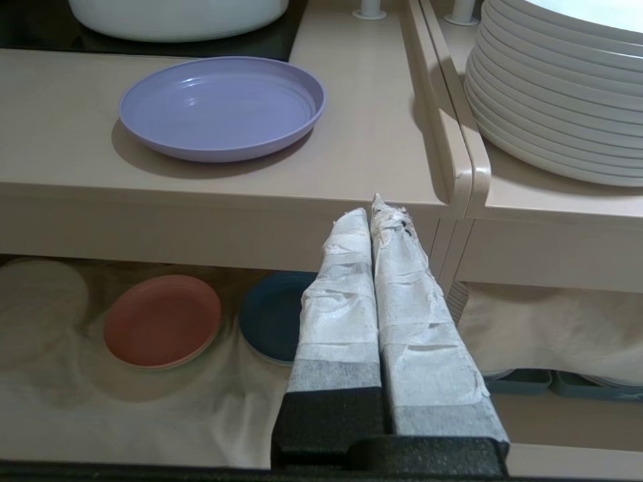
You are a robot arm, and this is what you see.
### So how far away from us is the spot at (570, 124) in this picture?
33.3 centimetres

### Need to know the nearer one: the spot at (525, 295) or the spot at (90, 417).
the spot at (525, 295)

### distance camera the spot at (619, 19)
29.5 centimetres

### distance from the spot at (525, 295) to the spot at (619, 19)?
35.6 centimetres

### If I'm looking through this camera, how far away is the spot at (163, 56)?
52.8 centimetres

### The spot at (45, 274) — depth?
83.1 centimetres

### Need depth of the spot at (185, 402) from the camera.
66.4 centimetres

